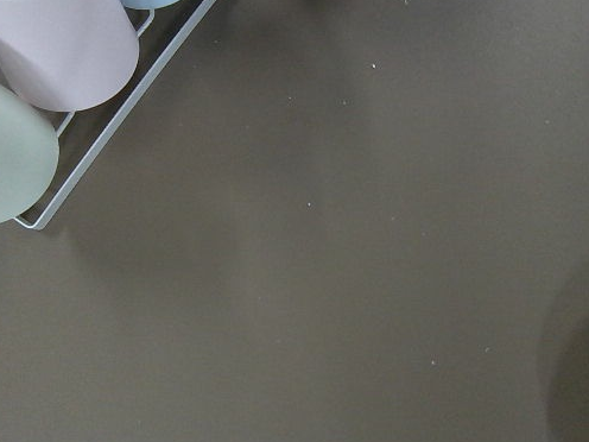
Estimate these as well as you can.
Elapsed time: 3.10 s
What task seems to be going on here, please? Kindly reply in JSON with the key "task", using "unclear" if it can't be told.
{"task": "unclear"}
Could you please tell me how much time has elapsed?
3.10 s
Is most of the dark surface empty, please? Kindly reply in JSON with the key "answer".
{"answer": "yes"}
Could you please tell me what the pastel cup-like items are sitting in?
A pale wire rack
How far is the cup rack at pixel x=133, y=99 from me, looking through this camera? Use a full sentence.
From the viewpoint of this photo, the cup rack at pixel x=133, y=99 is 0.373 metres away.
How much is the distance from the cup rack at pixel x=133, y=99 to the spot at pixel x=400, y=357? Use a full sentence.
The real-world distance between the cup rack at pixel x=133, y=99 and the spot at pixel x=400, y=357 is approximately 0.249 metres.
